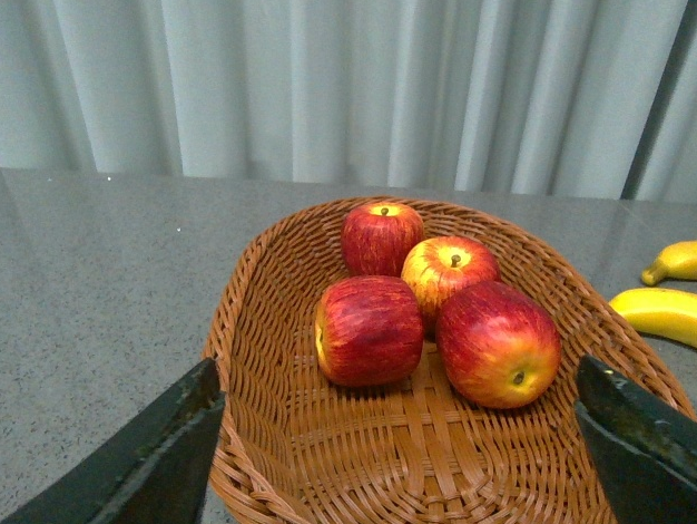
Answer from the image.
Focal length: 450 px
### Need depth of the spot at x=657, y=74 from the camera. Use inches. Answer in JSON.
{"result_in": 22.7}

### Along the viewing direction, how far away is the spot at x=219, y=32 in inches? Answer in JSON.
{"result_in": 22.6}

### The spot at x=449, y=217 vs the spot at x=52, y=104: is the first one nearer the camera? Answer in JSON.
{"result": true}

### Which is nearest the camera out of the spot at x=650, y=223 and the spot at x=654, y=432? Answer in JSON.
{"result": "spot at x=654, y=432"}

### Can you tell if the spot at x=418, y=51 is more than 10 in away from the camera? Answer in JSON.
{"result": true}

